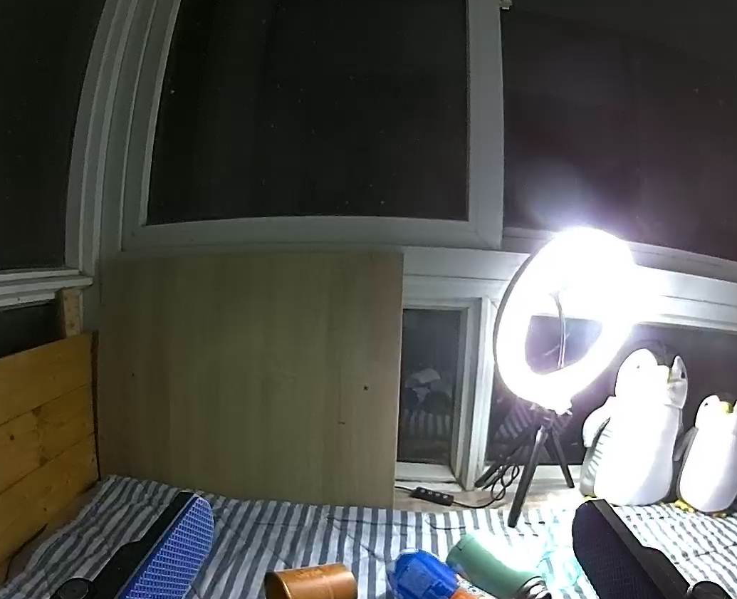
(1) I want to know how far the spot at column 357, row 483 is from the spot at column 118, row 151. (in cm) Roughly is fine. Tell me briefly.
Solution: Just about 79 centimetres.
(2) How far off is the spot at column 547, row 492 from whoever took this picture (cm)? Roughly is fine. Tell me briefly.
Solution: Roughly 70 centimetres.
(3) Between the spot at column 498, row 455 and the spot at column 179, row 439, how far is it (cm)? Roughly is fine. Tell me briefly.
Solution: ~59 centimetres
(4) Estimate the camera's range to the spot at column 498, row 455. (in cm) Roughly is fine. Tell me briefly.
Solution: Roughly 77 centimetres.
(5) Next, the distance between the spot at column 547, row 492 and the spot at column 637, row 146. (in cm) Roughly is fine. Tell me briefly.
Solution: I get 70 centimetres.
(6) what is distance of the spot at column 323, row 133 to the camera
(in cm) Roughly is fine. Tell me briefly.
Solution: 75 centimetres from the camera.
(7) The spot at column 179, row 439 is less than 40 centimetres from camera, true?
Solution: no
